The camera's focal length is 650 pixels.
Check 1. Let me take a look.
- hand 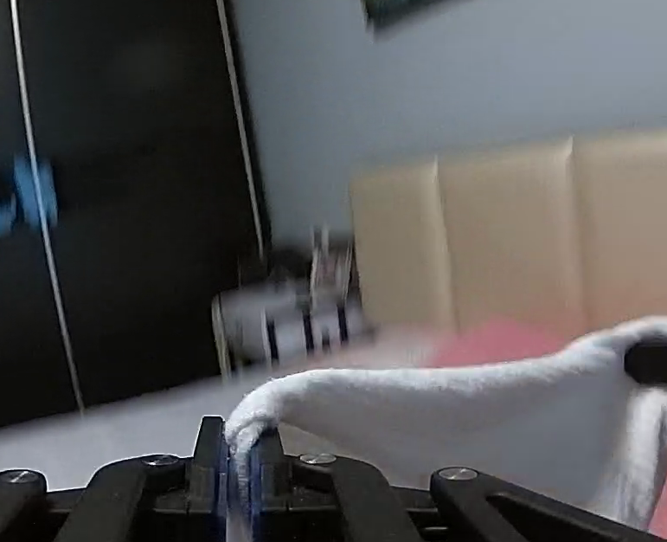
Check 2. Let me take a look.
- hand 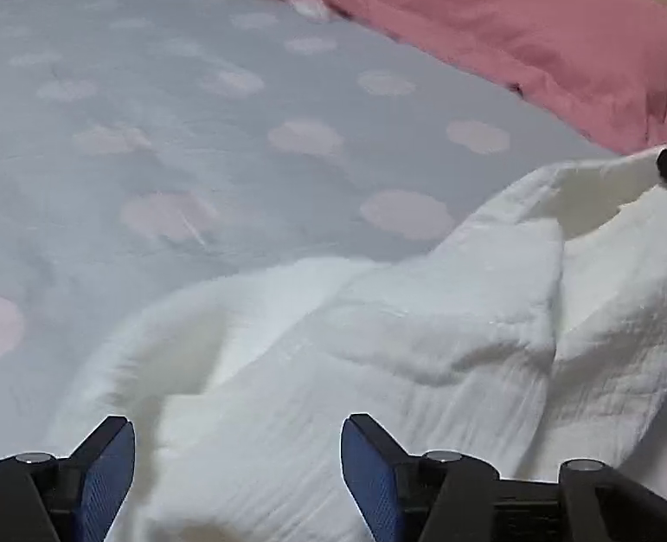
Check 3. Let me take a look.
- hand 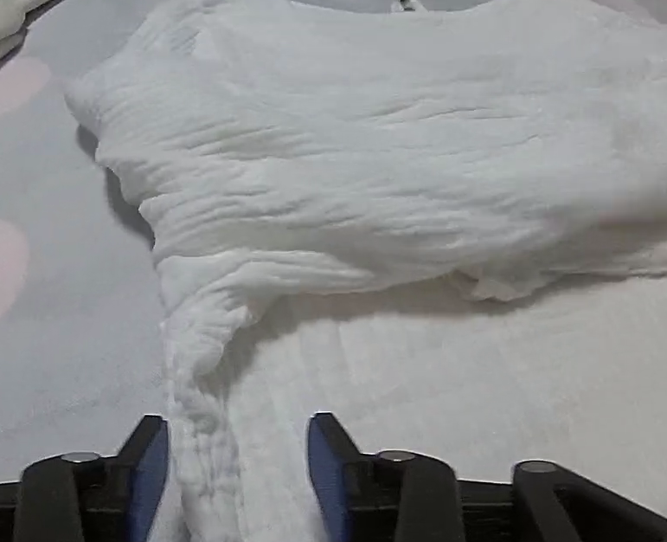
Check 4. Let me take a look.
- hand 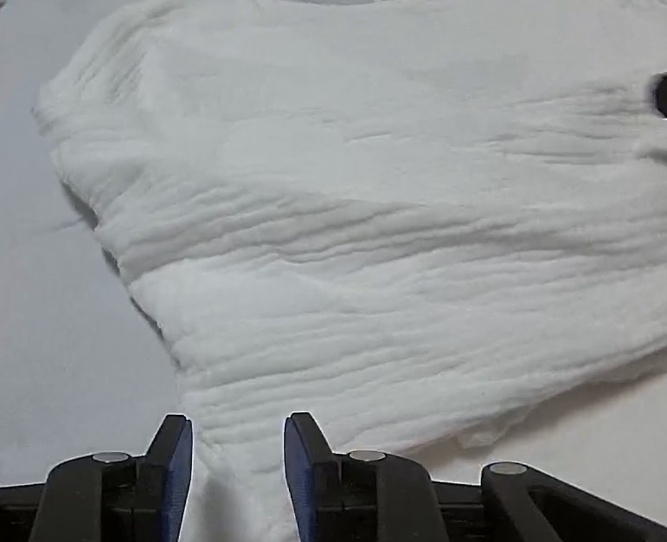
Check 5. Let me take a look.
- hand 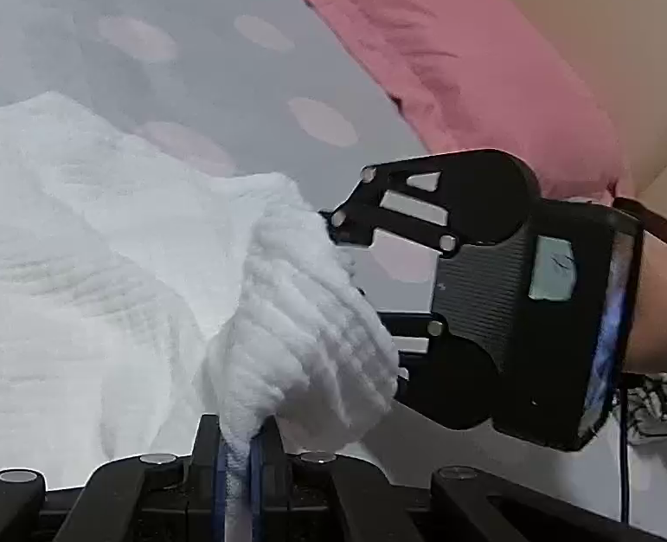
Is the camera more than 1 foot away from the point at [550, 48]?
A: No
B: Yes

B: Yes

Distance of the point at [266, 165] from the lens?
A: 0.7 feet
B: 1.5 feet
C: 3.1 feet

B: 1.5 feet

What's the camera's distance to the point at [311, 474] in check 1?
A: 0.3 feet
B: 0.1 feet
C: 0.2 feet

A: 0.3 feet

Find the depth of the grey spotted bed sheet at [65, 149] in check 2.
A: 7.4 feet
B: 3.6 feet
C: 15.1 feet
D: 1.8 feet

D: 1.8 feet

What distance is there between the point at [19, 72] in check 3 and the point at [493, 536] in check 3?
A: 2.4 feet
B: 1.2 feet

B: 1.2 feet

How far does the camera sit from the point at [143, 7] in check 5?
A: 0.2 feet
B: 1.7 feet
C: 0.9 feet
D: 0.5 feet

B: 1.7 feet

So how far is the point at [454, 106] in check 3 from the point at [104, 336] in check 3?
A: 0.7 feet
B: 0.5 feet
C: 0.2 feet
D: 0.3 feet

A: 0.7 feet

